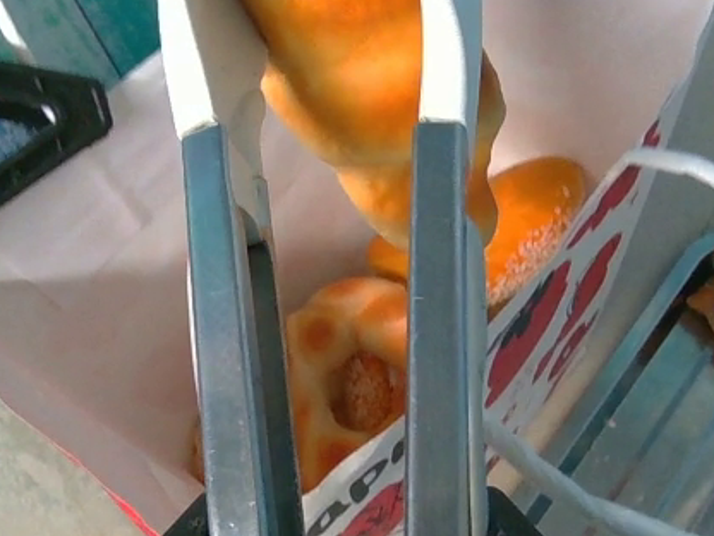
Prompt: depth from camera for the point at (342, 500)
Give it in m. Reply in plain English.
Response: The camera sees the point at (342, 500) at a depth of 0.154 metres.

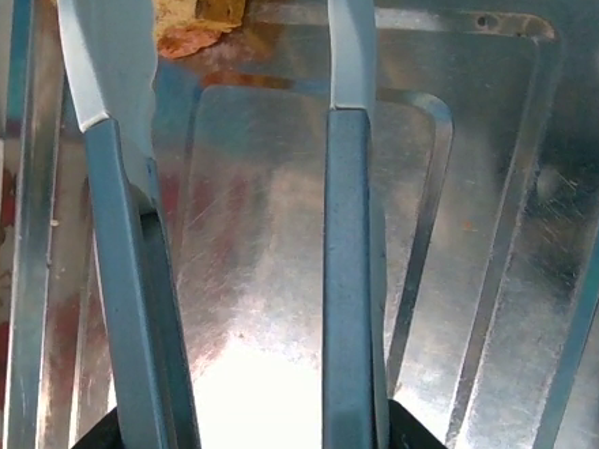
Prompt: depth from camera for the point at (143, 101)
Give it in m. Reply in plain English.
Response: The camera sees the point at (143, 101) at a depth of 0.097 metres.

